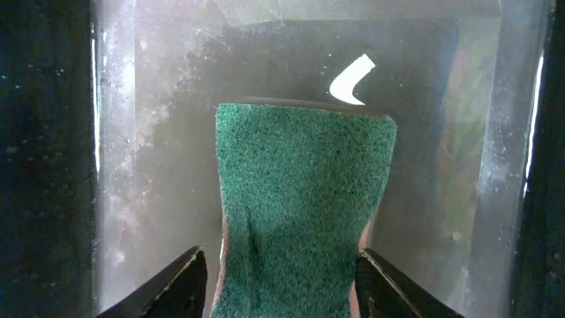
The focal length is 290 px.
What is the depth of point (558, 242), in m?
0.10
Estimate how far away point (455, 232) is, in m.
0.11
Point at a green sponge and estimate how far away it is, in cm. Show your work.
Position in the image: (305, 157)
Edges: (225, 210), (372, 213)
Apparent span = √((372 − 225)² + (213 − 210)²) = 147 px
Real span ≈ 4.6 cm
Depth = focal length × real span / apparent span = 290 × 4.6 / 147 = 9.1 cm
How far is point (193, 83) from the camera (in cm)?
11.6
